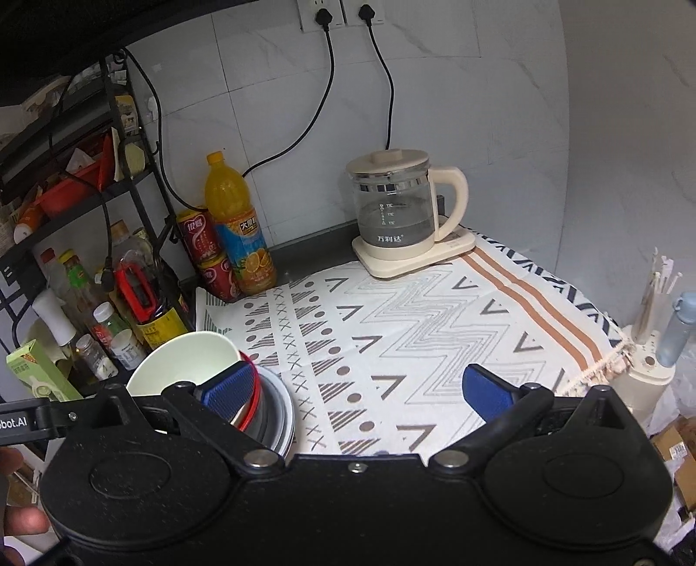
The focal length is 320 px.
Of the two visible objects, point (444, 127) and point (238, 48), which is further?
point (444, 127)

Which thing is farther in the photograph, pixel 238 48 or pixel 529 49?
pixel 529 49

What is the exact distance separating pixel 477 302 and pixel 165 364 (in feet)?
1.505

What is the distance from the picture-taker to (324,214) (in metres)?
0.702

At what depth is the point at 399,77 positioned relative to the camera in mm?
592

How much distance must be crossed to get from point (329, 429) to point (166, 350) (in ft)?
0.721

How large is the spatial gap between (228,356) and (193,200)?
397 mm

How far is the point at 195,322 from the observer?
49.6 cm

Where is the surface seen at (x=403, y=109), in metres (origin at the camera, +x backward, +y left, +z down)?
(-0.635, -0.100, -0.397)

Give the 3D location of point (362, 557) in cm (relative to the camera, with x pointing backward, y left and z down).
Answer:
(-3.5, -0.1, 3.8)

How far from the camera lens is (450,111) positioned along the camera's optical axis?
0.670 metres

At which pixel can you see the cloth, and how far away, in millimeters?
(435,314), 497 millimeters

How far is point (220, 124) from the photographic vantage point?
0.521m

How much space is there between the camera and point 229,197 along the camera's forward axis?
1.712ft

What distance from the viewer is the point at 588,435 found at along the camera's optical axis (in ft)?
0.179

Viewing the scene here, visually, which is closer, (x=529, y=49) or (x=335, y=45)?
(x=335, y=45)

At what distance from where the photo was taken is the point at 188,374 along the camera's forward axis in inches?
13.57

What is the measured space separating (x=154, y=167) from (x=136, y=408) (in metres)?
0.590
